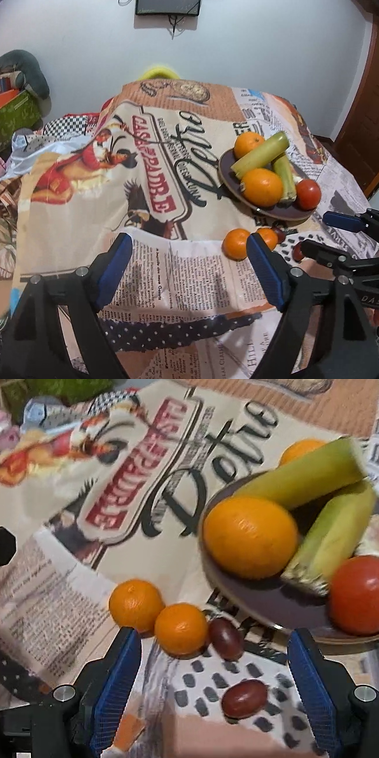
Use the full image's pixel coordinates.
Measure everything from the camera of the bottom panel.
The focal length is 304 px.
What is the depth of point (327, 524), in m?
0.196
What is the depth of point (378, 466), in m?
0.309
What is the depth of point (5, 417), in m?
0.678
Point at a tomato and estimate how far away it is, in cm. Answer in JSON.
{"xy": [364, 593], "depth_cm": 15.6}
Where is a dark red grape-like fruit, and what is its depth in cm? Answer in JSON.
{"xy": [225, 637], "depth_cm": 18.3}
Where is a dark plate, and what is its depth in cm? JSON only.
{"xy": [270, 615], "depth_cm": 18.2}
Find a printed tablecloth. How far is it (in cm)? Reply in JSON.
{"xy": [35, 568], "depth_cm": 22.2}
